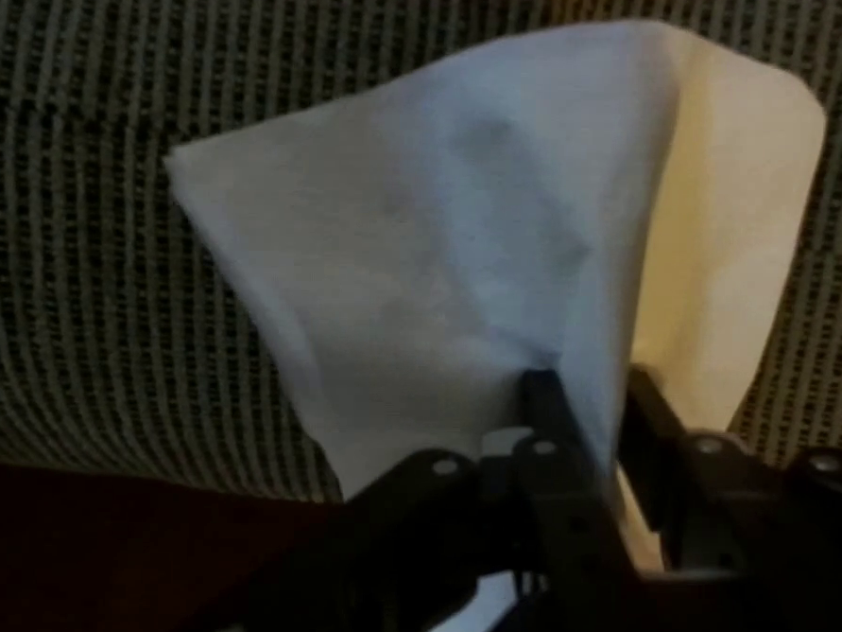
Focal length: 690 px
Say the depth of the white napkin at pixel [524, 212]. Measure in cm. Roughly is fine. Around 15 cm.
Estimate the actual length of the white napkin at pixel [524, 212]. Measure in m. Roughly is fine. It's about 0.14 m long.
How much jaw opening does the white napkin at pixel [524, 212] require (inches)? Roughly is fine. Around 4 in across.
